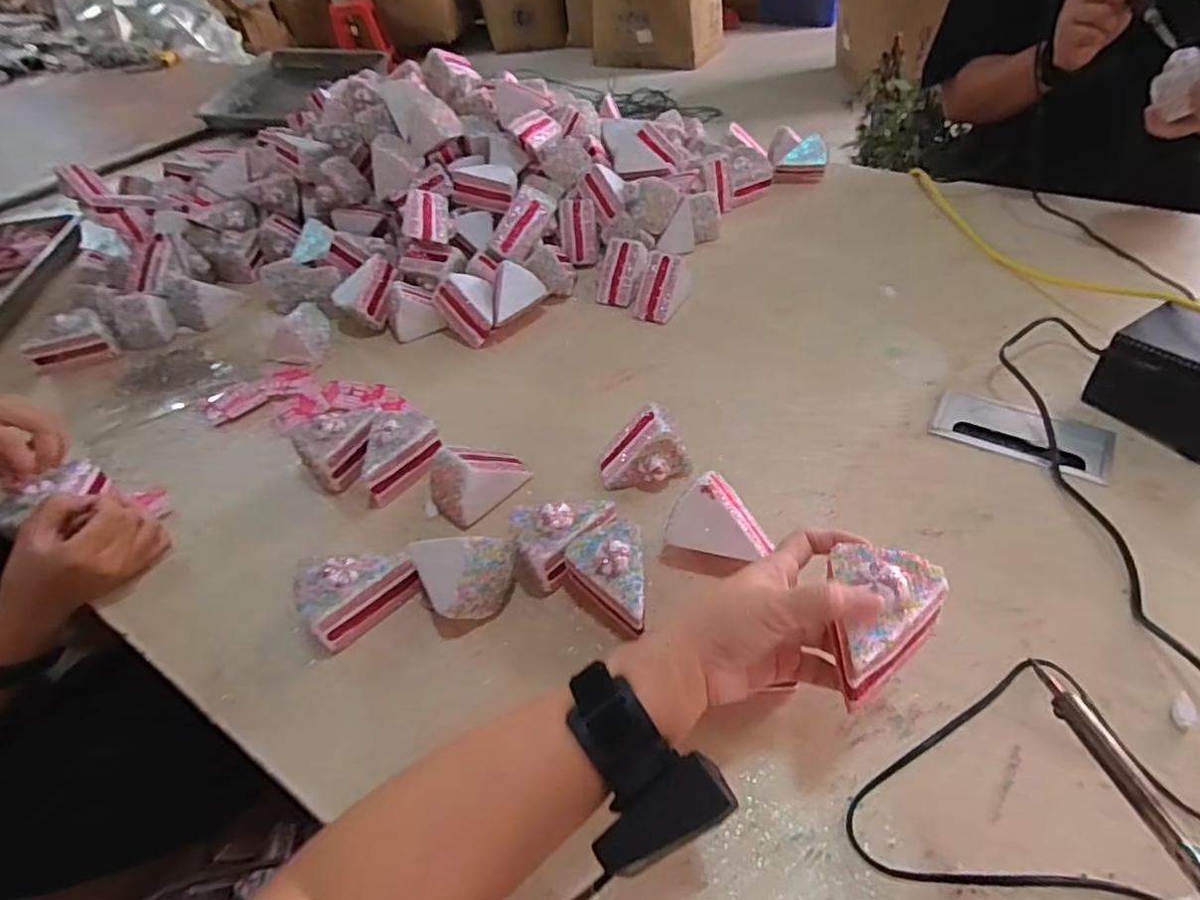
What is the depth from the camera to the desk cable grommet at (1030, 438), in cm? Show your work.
Edge pixels: (935, 407), (1112, 459)
Real size across the line of sight ≈ 18.7 cm
Size in pixels = √((1112 - 935)² + (459 - 407)²) = 184 px
Focal length ≈ 610 px
Distance = focal length · real size / size in pixels = 610 · 18.7 / 184 = 62.0 cm
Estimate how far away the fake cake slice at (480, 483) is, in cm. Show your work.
Edge pixels: (428, 475), (532, 475)
Real size across the line of sight ≈ 10.0 cm
Size in pixels = 532 - 428 = 104 px
Distance = focal length · real size / size in pixels = 610 · 10.0 / 104 = 58.7 cm
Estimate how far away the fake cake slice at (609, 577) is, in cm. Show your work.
Edge pixels: (615, 516), (628, 638)
Real size across the line of sight ≈ 9.8 cm
Size in pixels = √((628 - 615)² + (638 - 516)²) = 123 px
Distance = focal length · real size / size in pixels = 610 · 9.8 / 123 = 48.6 cm
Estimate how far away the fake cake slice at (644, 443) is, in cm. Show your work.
Edge pixels: (599, 463), (688, 463)
Real size across the line of sight ≈ 8.8 cm
Size in pixels = 688 - 599 = 89 px
Distance = focal length · real size / size in pixels = 610 · 8.8 / 89 = 60.3 cm
